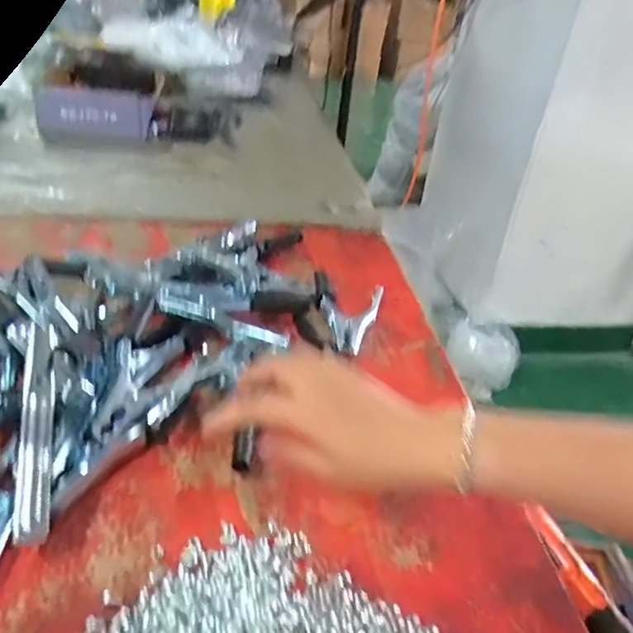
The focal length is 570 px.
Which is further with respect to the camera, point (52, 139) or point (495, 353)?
point (495, 353)

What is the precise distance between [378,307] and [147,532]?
35.3 centimetres

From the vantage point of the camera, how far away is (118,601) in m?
0.347

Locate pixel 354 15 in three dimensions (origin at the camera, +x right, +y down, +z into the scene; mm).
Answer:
(135, -1059, 2012)

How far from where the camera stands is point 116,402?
452mm

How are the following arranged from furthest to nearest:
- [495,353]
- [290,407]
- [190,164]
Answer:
1. [495,353]
2. [190,164]
3. [290,407]

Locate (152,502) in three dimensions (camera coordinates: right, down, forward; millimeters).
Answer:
(-120, 135, 417)

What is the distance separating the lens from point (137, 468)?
438 millimetres

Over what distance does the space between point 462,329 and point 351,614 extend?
1.530 metres

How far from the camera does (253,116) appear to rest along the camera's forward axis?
4.129 ft

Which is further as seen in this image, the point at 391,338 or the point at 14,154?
the point at 14,154

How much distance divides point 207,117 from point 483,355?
112.6 cm

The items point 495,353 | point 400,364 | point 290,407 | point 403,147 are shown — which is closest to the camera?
point 290,407

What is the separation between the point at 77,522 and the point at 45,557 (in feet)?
0.103

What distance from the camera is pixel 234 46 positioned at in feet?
4.670

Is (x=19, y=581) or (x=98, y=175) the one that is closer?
(x=19, y=581)

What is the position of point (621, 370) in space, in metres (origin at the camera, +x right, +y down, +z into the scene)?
(1.128, 0.200, 2.113)

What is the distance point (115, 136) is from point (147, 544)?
851mm

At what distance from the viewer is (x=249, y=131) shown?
1210mm

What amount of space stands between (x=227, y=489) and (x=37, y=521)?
132mm

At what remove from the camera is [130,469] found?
436 mm

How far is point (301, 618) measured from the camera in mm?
344

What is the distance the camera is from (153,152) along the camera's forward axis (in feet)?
3.383
